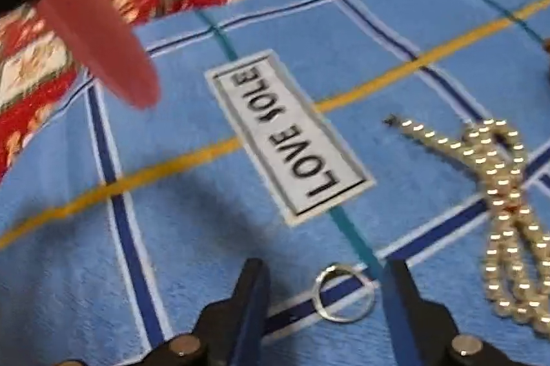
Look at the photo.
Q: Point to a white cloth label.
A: (289, 136)
